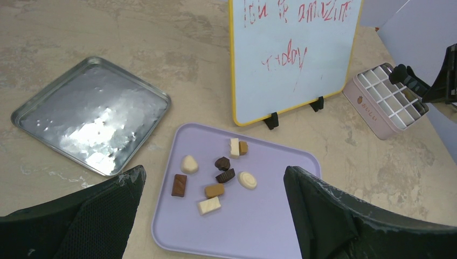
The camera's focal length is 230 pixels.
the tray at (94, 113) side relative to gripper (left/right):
Left.
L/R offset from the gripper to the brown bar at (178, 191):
Left: 8 cm.
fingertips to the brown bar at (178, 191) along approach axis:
10 cm.
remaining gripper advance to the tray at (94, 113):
21 cm.
